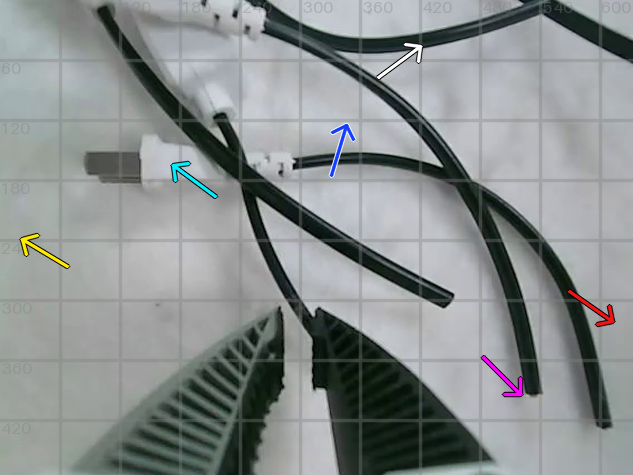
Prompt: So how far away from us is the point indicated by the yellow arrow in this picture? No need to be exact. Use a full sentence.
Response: The point indicated by the yellow arrow has a depth from the camera of 13 cm.

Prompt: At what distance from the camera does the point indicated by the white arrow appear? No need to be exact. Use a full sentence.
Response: The estimated depth of the point indicated by the white arrow from the camera is 13 cm.

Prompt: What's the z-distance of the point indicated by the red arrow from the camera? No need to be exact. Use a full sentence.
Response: Relative to the camera, the point indicated by the red arrow sits at a depth of 13 cm.

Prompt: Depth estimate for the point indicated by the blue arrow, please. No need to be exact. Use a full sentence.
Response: The point indicated by the blue arrow appears at a camera distance of 13 cm.

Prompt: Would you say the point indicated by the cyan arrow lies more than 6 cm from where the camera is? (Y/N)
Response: Y

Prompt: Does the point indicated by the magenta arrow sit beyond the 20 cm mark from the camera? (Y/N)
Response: N

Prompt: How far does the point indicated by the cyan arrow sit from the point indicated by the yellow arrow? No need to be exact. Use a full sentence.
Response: The point indicated by the yellow arrow and the point indicated by the cyan arrow are 5 cm apart.

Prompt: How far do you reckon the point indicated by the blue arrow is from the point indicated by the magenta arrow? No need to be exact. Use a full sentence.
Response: From the point indicated by the blue arrow to the point indicated by the magenta arrow it is 8 cm.

